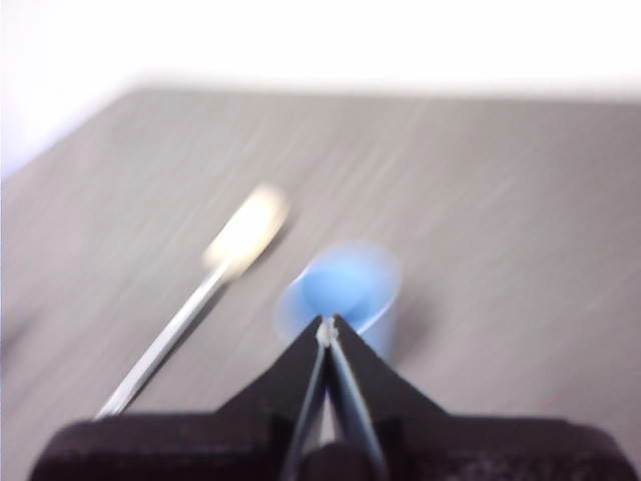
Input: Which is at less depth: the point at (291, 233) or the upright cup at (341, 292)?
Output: The upright cup at (341, 292) is the nearer one.
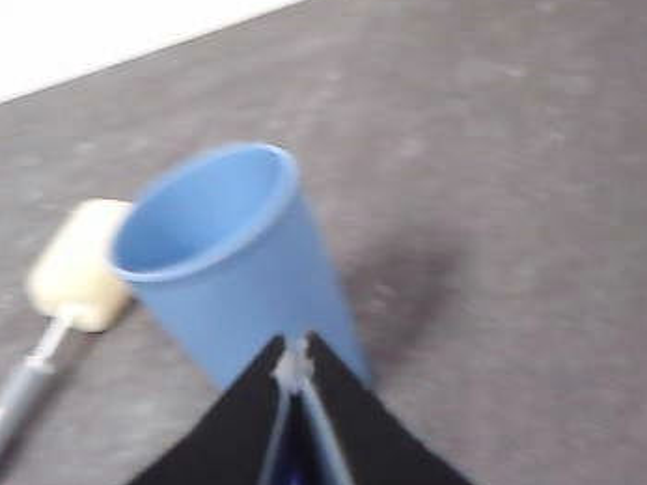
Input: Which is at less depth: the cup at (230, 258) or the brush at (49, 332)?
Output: The cup is the nearer one.
